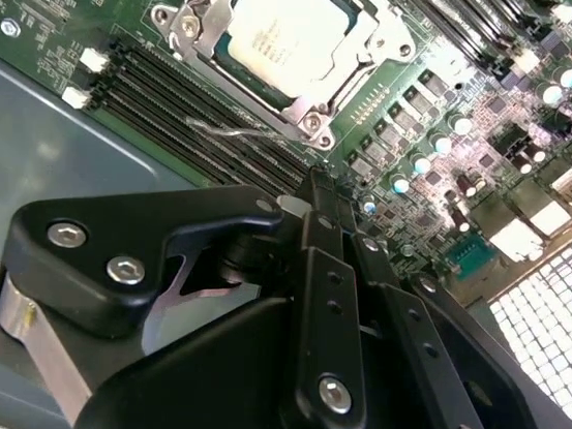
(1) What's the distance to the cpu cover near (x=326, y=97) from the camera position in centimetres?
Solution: Roughly 19.1 cm.
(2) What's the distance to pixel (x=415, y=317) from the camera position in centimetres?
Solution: Roughly 9.2 cm.
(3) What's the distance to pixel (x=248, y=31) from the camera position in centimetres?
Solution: Roughly 17.6 cm.
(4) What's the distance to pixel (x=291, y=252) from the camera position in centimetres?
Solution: Roughly 11.2 cm.
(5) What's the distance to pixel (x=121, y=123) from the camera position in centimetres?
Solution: Roughly 20.5 cm.
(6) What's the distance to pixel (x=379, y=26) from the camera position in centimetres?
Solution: Roughly 17.7 cm.
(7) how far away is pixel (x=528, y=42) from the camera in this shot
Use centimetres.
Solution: Roughly 16.9 cm.
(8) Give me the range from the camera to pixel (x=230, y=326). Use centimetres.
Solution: Roughly 7.5 cm.
